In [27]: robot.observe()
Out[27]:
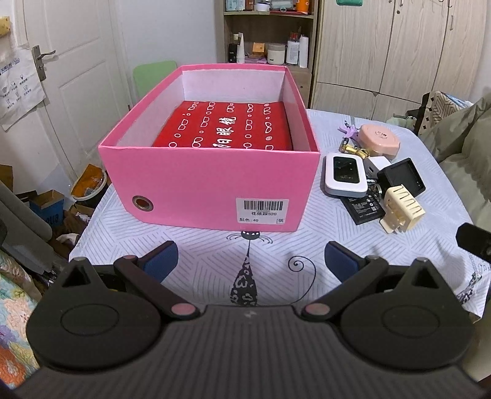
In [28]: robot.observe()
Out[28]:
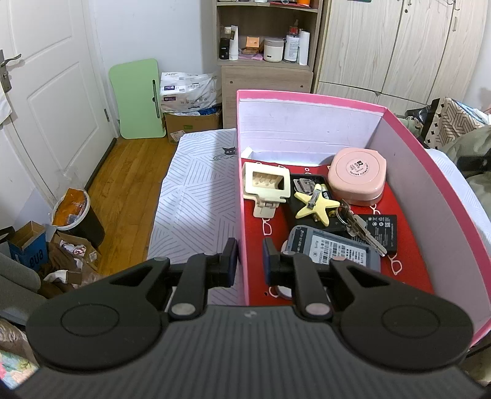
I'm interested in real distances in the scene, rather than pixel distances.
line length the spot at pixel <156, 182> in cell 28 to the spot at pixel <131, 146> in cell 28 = 48.5 cm
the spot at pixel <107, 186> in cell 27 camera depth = 110.6 cm
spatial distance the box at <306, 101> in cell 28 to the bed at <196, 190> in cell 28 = 18.3 cm
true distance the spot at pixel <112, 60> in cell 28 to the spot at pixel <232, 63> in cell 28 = 90.2 cm
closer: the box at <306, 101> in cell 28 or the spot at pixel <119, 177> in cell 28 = The box at <306, 101> in cell 28
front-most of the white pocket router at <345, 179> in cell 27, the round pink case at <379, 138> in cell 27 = The white pocket router
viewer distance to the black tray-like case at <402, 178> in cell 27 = 29.8 cm
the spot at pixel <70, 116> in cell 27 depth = 102.3 cm
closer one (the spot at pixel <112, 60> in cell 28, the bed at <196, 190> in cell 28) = The bed at <196, 190> in cell 28
